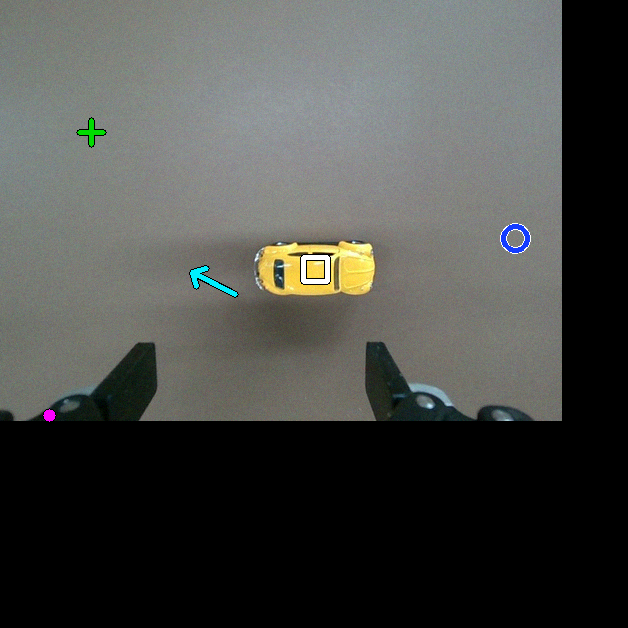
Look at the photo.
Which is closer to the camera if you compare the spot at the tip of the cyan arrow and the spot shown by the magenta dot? spot shown by the magenta dot
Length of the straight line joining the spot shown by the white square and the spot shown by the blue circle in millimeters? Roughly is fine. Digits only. 196
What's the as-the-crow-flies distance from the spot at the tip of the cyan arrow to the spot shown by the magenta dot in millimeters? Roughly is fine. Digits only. 243
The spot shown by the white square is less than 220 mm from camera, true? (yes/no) No
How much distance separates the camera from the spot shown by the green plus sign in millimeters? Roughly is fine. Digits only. 332
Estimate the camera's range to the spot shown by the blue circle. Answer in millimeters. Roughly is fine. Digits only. 332
